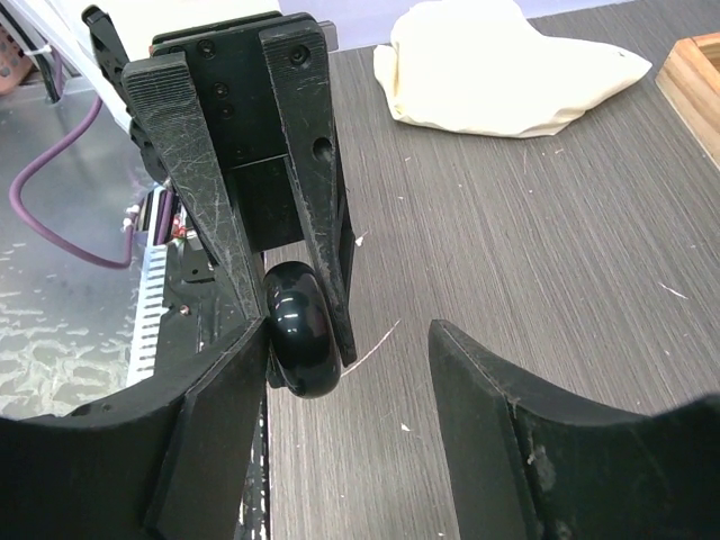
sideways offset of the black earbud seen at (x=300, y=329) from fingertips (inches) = left by 0.6
